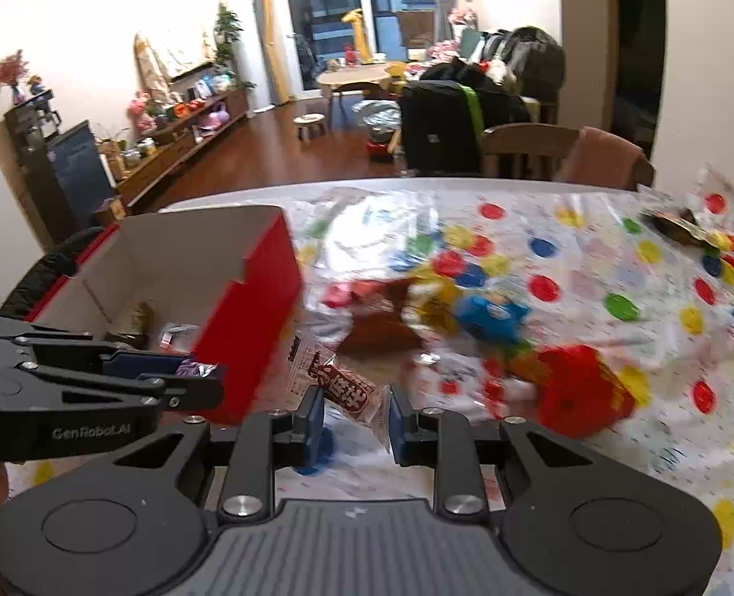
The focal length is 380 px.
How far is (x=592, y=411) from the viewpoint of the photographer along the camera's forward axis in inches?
9.84

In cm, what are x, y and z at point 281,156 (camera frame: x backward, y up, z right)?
(-295.1, 118.2, -70.9)

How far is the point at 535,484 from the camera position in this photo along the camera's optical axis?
0.059 m

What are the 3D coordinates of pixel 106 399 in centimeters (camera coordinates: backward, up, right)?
(-11.6, -3.8, -10.0)

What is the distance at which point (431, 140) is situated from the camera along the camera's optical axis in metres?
1.807

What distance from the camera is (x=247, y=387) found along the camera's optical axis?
33.3 centimetres

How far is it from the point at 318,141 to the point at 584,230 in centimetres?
299.4

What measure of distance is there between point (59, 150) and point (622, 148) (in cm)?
261.5

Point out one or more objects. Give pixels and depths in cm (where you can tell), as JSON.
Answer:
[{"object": "box", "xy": [257, 311], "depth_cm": 35.2}, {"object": "clear-and-red snack packet", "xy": [343, 389]}]

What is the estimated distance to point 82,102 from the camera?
1932 mm

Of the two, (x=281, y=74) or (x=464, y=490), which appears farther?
(x=281, y=74)

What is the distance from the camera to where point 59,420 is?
0.295 ft

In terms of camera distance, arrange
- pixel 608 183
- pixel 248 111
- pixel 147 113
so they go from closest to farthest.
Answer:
pixel 608 183 → pixel 147 113 → pixel 248 111

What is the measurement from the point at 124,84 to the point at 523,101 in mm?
3032

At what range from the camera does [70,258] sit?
622 mm

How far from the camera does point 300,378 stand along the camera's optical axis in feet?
0.501

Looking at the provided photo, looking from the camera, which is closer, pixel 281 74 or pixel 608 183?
pixel 608 183

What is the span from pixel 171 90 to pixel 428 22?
306.5 cm
